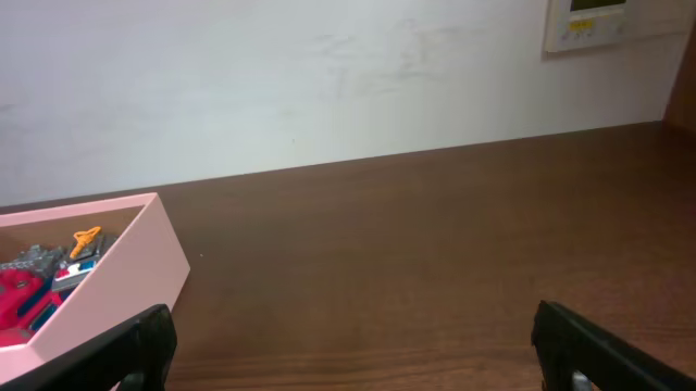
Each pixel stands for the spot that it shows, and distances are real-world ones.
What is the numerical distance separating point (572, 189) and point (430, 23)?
1.017 feet

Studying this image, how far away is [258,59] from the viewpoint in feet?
1.794

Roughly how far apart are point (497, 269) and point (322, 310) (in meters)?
0.175

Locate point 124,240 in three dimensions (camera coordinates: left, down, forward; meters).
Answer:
(0.185, 0.039, 0.294)

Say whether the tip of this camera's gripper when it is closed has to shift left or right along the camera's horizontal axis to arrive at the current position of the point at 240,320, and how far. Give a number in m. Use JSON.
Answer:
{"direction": "left", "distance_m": 0.098}

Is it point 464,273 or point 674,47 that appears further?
point 674,47

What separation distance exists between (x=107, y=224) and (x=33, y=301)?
89mm

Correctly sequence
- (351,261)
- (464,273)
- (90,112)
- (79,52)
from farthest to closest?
(90,112) > (79,52) > (351,261) > (464,273)

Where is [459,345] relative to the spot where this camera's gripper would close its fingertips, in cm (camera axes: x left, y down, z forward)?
(-9.1, 8.5, 18.3)

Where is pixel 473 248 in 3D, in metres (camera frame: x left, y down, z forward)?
(-0.138, 0.058, 0.379)

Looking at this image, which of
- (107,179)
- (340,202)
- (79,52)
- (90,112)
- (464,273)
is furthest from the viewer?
(107,179)

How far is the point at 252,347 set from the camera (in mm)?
305

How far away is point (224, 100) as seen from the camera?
1.889ft

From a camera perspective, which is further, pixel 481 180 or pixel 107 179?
pixel 107 179

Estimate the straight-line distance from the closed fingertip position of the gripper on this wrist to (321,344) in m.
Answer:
0.224

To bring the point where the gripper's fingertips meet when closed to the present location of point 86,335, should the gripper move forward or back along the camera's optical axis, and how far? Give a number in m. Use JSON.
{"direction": "forward", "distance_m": 0.145}

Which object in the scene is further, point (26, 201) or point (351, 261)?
point (26, 201)

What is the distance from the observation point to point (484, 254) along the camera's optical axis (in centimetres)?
36.6

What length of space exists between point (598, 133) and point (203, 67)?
659mm

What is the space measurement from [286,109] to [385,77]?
16.9 centimetres

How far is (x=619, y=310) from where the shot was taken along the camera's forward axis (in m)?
0.288

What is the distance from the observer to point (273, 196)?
1.793 feet

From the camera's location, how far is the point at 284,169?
63.1 centimetres

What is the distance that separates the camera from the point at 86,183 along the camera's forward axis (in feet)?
2.093

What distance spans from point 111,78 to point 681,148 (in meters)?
0.871

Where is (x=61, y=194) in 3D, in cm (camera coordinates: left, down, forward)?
(52.5, 0.2, 64.7)

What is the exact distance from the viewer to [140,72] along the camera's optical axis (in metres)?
0.551
